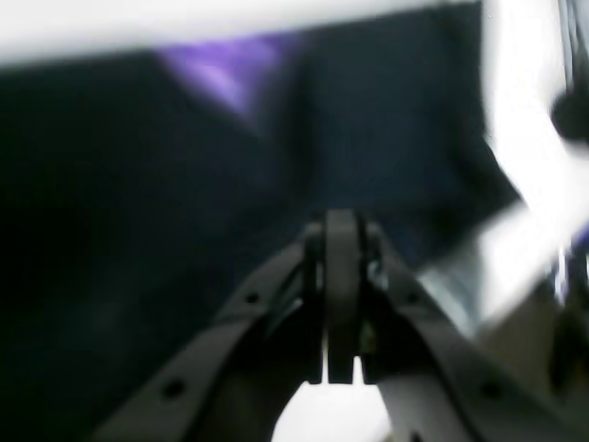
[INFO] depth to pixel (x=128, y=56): 17cm.
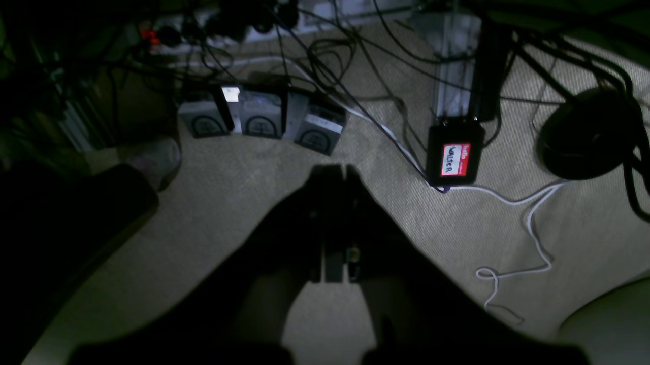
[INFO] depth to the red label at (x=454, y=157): 51cm.
